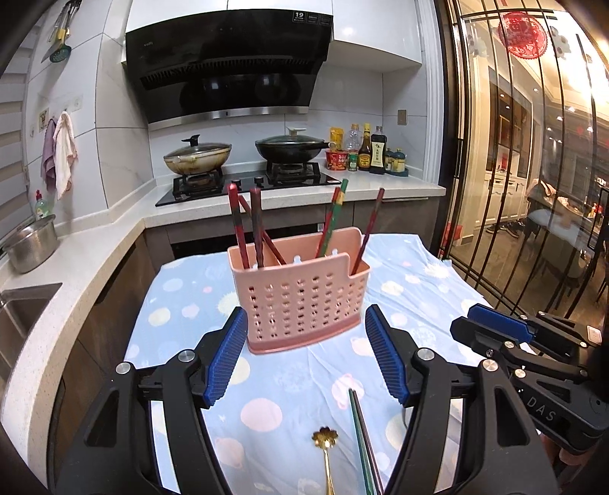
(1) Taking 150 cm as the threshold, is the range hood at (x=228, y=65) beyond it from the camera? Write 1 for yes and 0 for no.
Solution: 0
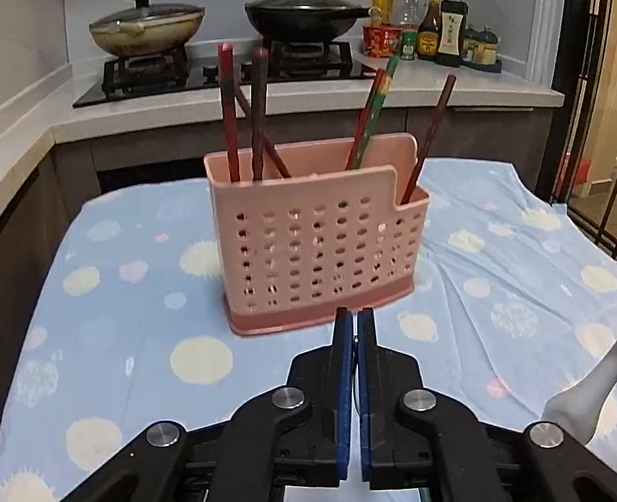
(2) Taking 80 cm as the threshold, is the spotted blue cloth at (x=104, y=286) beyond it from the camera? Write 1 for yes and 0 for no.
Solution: 0
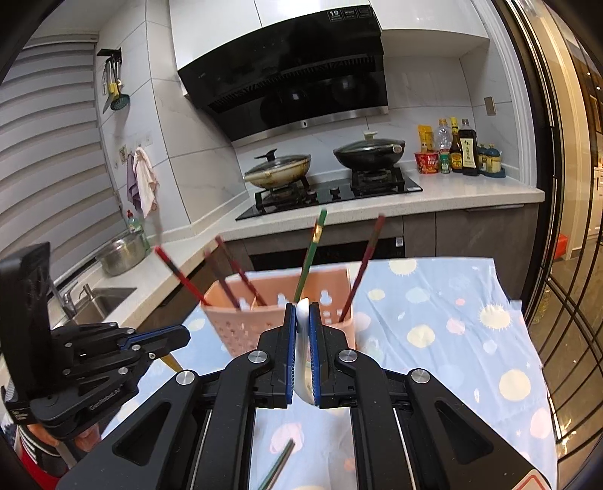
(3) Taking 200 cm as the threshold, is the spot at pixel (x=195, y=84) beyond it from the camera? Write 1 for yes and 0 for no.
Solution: 0
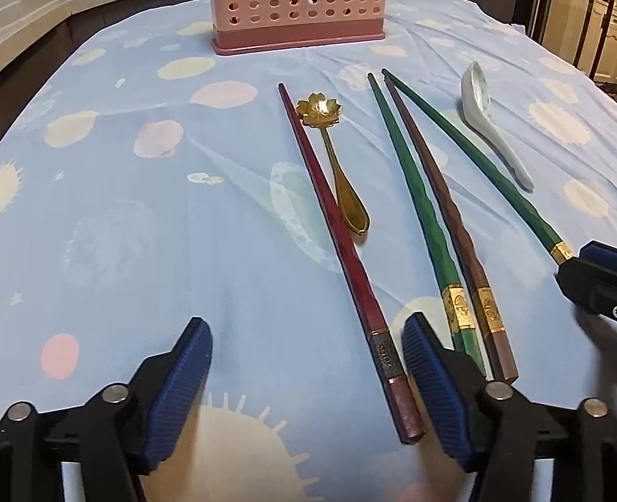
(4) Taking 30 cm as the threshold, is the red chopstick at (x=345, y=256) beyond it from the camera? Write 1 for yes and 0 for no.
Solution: 0
